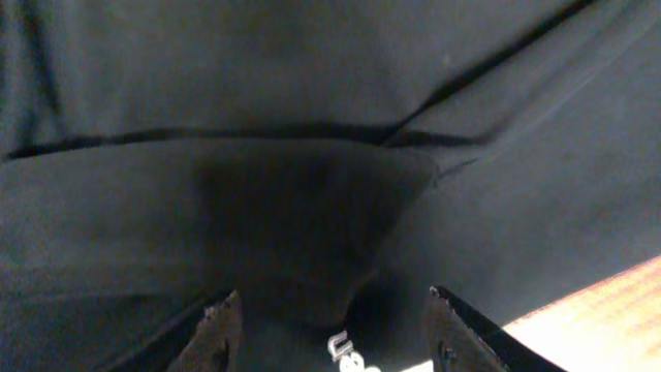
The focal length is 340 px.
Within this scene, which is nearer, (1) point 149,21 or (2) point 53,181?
(2) point 53,181

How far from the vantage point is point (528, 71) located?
0.142m

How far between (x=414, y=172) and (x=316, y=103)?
2.04 inches

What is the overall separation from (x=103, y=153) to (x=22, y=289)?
64 mm

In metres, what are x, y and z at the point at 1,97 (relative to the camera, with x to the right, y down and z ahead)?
(-0.148, -0.040, 0.148)

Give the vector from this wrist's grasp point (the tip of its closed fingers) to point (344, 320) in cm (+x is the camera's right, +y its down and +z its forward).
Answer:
(0.5, 1.8, 3.4)

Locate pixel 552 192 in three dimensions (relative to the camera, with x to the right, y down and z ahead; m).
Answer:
(0.089, 0.002, 0.136)

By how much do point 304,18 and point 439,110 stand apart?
0.074m

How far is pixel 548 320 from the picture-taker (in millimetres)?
131

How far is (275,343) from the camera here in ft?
0.416

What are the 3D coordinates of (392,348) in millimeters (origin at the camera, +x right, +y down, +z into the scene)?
(23, 62, 127)

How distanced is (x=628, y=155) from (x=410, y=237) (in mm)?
95

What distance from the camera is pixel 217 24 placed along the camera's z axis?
0.155 metres

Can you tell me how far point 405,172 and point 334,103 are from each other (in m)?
0.043

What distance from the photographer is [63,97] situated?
0.153m

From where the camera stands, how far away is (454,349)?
0.074m

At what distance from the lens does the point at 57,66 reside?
15.6 cm

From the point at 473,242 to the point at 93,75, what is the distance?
0.186m

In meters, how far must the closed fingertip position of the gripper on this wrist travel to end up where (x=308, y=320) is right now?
0.038

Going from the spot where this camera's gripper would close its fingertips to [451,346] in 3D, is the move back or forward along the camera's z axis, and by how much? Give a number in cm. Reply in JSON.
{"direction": "back", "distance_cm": 2.0}

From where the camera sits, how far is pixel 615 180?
5.31 inches

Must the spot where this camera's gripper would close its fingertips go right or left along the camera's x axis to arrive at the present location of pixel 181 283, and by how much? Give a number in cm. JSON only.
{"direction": "left", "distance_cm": 5.8}

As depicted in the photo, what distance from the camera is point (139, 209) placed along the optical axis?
13.0 cm

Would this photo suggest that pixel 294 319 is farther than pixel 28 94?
No
